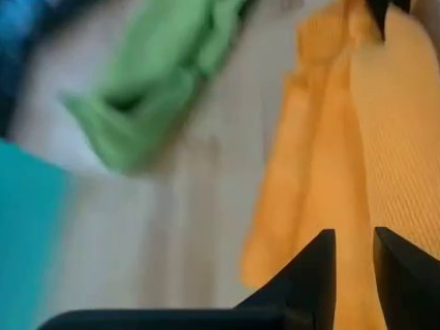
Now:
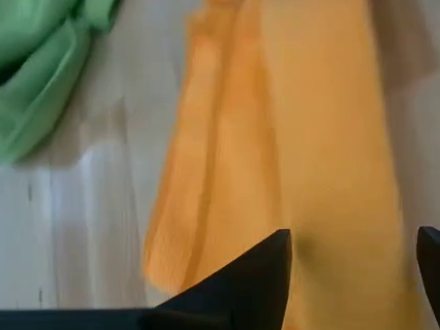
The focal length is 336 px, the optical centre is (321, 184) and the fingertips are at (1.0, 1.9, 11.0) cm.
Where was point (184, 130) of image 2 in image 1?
[278, 162]
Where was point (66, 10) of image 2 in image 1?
[183, 59]
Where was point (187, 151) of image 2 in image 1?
[281, 178]
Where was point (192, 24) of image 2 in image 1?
[290, 75]
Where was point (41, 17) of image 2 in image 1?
[166, 62]
